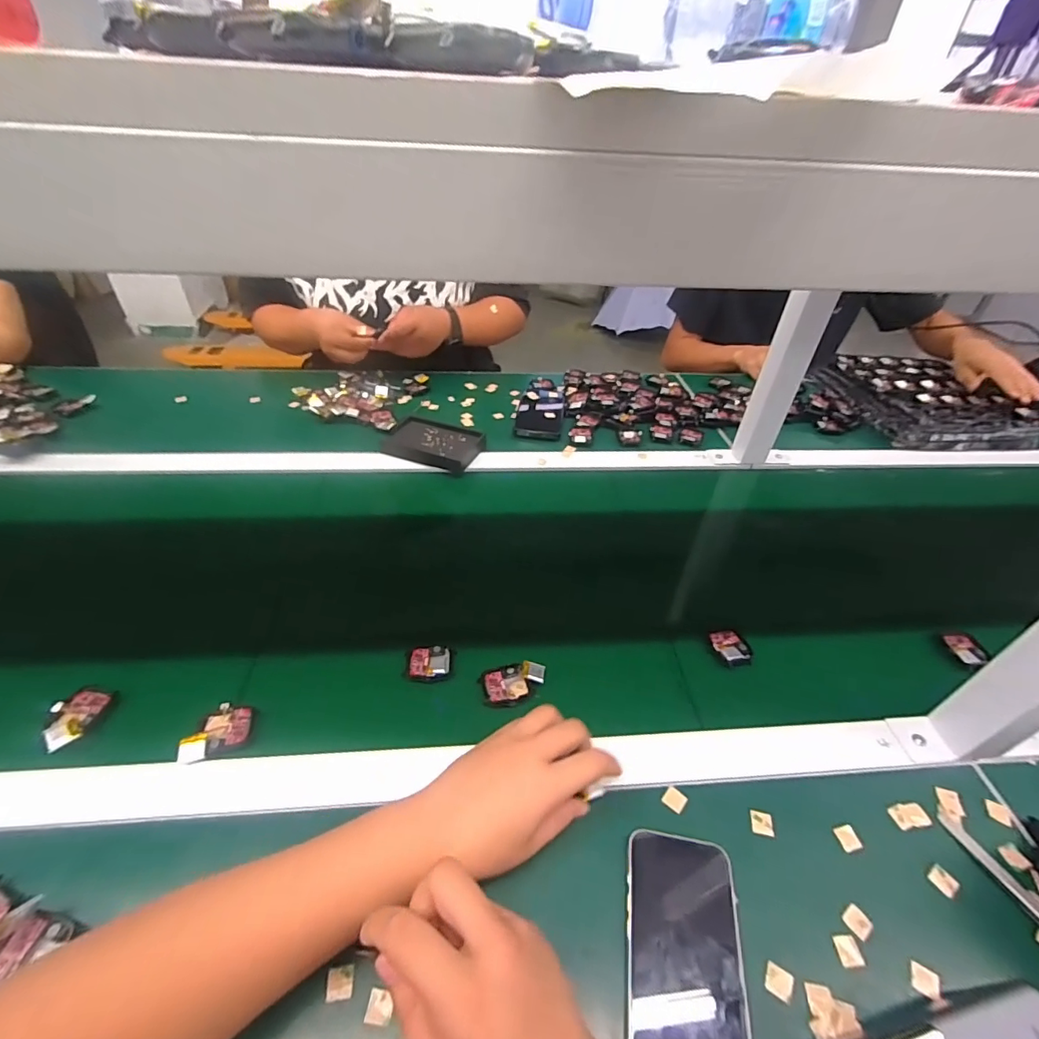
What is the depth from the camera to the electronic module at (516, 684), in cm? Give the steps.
Edge pixels: (482, 689), (545, 673)
Physical size across the line of sight: about 6.1 cm
Apparent size = sqrt((545 - 482)^2 + (689 - 673)^2) = 65 px
Focal length: about 490 px
Distance = focal length * physical size / apparent size = 490 * 6.1 / 65 = 46.0 cm
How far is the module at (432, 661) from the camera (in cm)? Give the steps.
Edge pixels: (407, 664), (451, 664)
Physical size across the line of sight: about 4.2 cm
Apparent size = 451 - 407 = 44 px
Distance = focal length * physical size / apparent size = 490 * 4.2 / 44 = 46.8 cm
